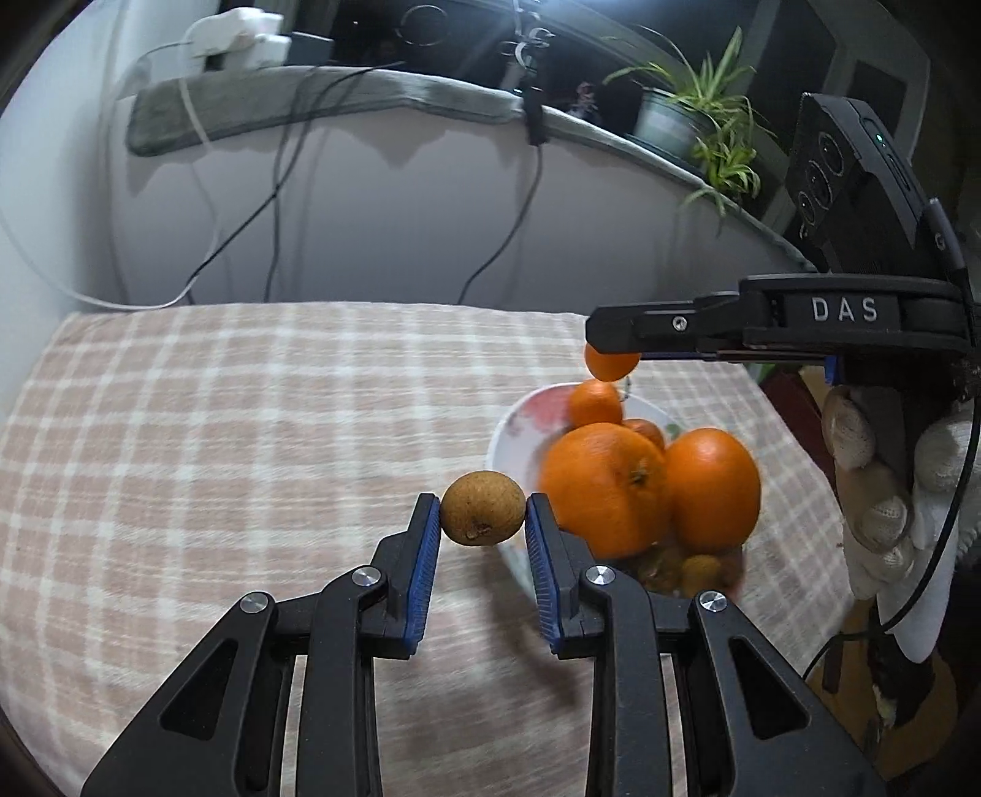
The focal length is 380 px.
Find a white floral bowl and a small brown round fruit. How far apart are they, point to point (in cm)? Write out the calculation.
White floral bowl: pixel (511, 438), depth ≈ 20.5 cm
Small brown round fruit: pixel (484, 506), depth ≈ 11.2 cm
Difference in the image plane ≈ 2.0 cm
Depth difference = 20.5 - 11.2 = 9.3 cm
Straight-line distance = √(difference in the image plane² + depth difference²) = √(2.0² + 9.3²) = 9.5 cm
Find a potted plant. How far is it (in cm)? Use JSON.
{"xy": [693, 116], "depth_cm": 37.1}
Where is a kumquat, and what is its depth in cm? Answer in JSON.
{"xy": [610, 363], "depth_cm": 15.0}
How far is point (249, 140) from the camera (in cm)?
25.5
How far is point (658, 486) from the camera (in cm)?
16.6
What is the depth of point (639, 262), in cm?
53.2
